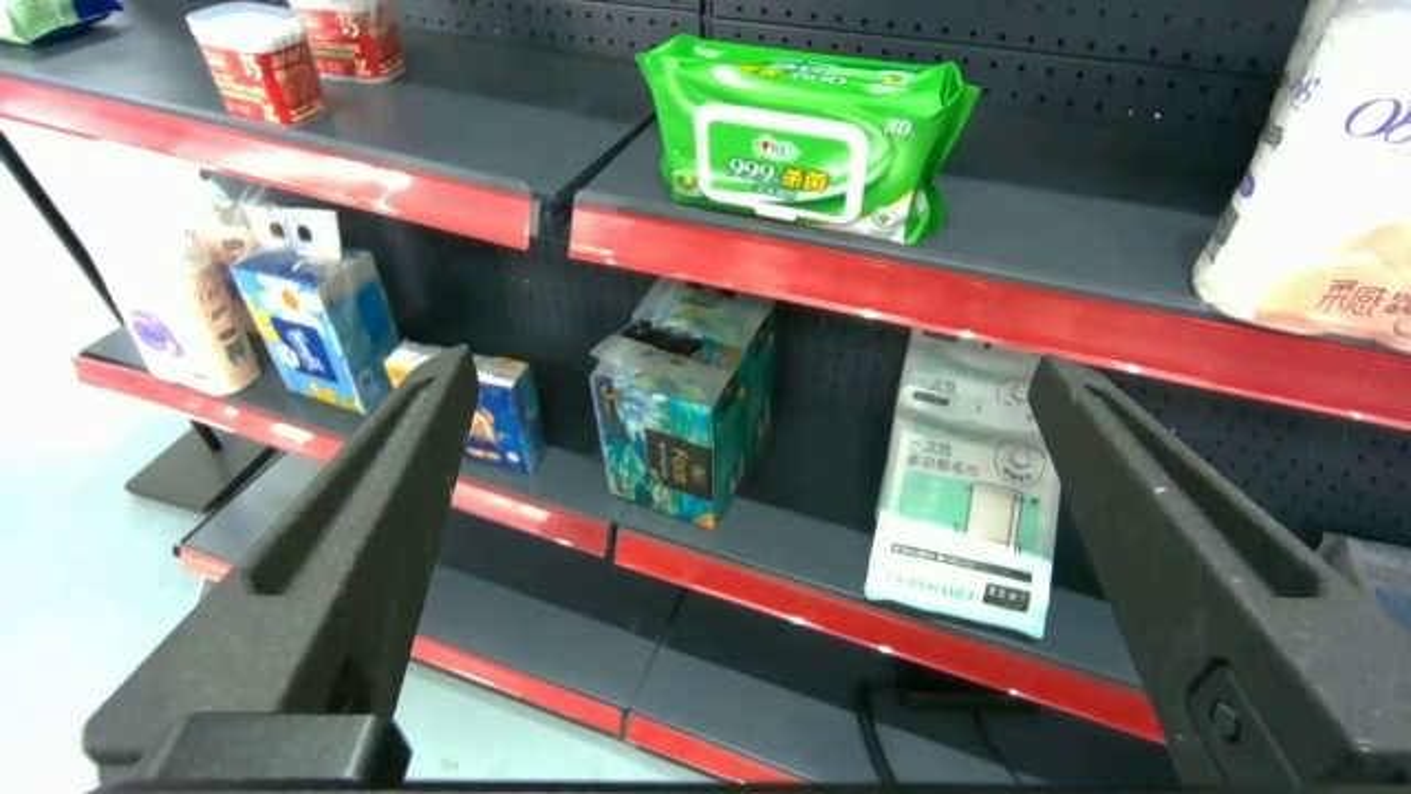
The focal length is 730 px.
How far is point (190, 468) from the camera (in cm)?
141.2
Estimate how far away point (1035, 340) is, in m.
0.464
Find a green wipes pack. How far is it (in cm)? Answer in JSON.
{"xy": [810, 135], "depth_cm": 44.9}
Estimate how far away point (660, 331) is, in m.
0.728
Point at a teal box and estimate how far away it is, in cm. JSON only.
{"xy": [316, 298], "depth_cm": 78.2}
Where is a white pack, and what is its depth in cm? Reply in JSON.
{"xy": [1306, 261], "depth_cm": 39.2}
